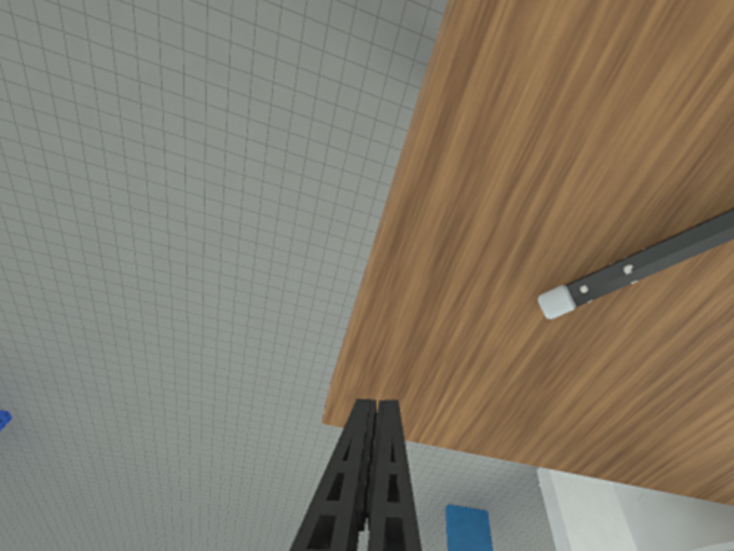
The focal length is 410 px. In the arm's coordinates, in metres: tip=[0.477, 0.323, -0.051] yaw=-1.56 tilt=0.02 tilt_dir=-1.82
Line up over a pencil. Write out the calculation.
Pencil: at (712, 232)
Going straight down, the gripper lands at: (386, 315)
Error right in the image ≈ 0.098 m
Error up in the image ≈ 0.040 m
Image right, in the arm's axes = (cos(yaw), sin(yaw)) = (cos(-1.56), sin(-1.56)) = (0.011, -1.000)
Image up, in the arm's axes = (-sin(yaw), cos(yaw)) = (1.000, 0.011)
Move = error right × image right + error up × image up = 0.098 × (0.011, -1.000) + 0.040 × (1.000, 0.011) = (0.041, -0.098) m
Goal = tip + move = (0.477, 0.323) + (0.041, -0.098) = (0.518, 0.225) m
Length of the move = √(0.041² + (-0.098)²) = 0.106 m
Lined up before moving (within 0.02 m)? 0.106 ≥ 0.02, so no
